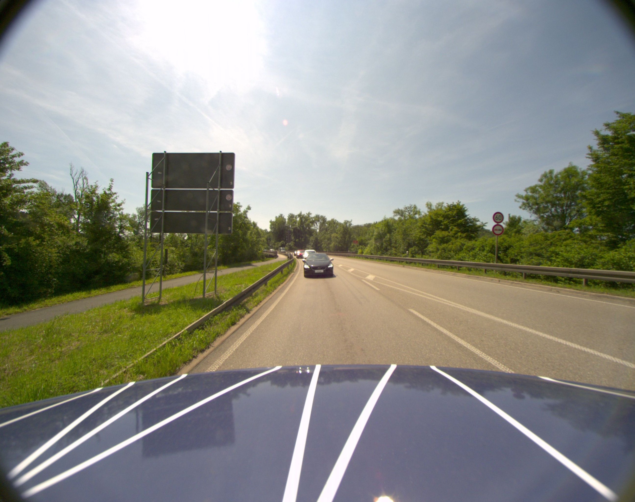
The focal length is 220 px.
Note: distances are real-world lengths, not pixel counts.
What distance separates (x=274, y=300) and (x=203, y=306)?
2304mm

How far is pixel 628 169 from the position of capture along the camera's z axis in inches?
310

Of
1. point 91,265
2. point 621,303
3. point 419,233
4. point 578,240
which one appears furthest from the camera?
point 419,233

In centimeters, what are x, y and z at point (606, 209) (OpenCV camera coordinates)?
(1117, -172, 865)

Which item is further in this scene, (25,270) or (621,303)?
(25,270)

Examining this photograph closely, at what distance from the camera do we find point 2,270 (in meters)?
8.31

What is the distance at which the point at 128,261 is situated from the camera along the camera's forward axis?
44.5ft

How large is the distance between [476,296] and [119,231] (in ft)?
59.9

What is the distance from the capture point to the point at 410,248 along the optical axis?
23.8 meters

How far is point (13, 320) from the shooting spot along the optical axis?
7.15 metres

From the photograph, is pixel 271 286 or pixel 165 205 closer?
pixel 165 205

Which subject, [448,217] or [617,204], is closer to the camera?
[617,204]

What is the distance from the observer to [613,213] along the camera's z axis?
992 centimetres

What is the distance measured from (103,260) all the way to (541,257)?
887 inches

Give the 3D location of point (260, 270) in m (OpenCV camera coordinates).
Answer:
(-4.48, 1.31, 17.17)

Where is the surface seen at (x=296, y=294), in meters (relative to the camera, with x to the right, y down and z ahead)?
(-0.87, 1.59, 8.58)

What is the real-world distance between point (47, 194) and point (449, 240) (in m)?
25.4

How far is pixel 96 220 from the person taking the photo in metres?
12.8

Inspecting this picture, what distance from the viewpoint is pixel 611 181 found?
27.6 feet

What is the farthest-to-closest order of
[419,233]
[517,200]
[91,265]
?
[517,200] > [419,233] > [91,265]

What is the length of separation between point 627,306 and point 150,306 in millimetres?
13076

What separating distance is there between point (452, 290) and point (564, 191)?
36662 millimetres

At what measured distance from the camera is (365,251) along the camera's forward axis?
41907mm
